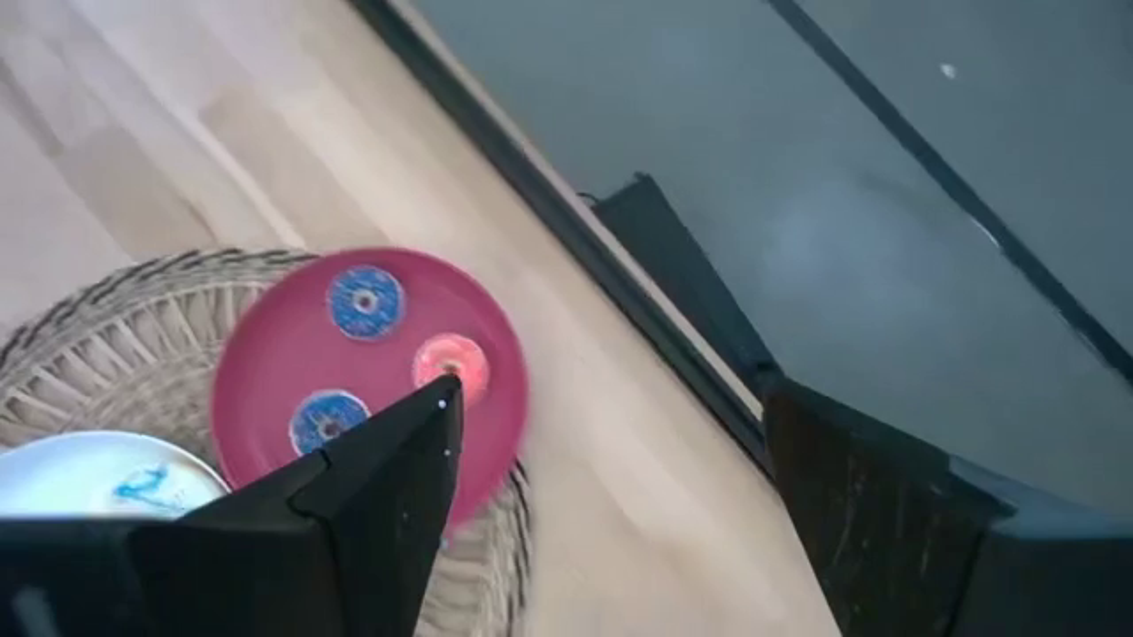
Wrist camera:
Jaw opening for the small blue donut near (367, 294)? Approximately 5.0 cm
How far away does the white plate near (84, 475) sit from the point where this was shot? Approximately 34.0 cm
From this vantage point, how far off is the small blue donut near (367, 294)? Approximately 39.0 cm
